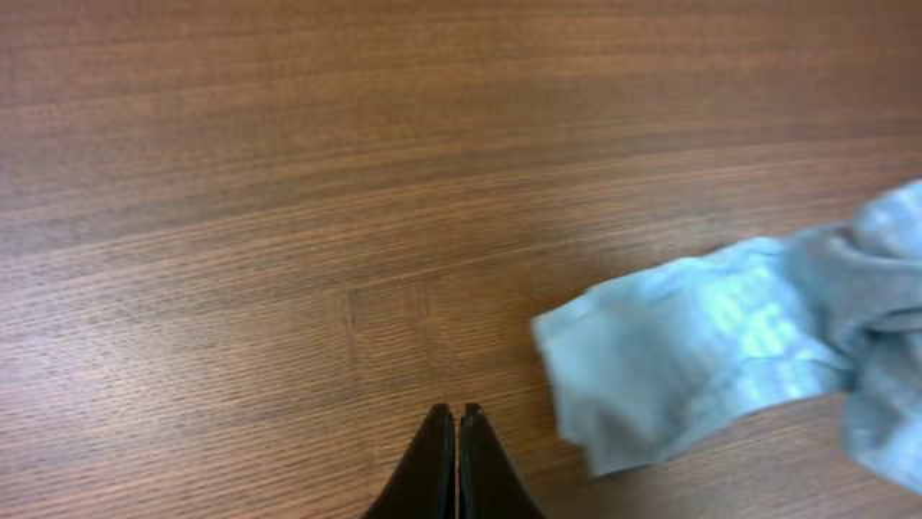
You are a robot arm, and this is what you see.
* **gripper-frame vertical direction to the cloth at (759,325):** down
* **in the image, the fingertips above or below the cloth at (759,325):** below
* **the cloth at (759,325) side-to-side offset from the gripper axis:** 5 inches right
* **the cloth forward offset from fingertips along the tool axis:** 4 inches
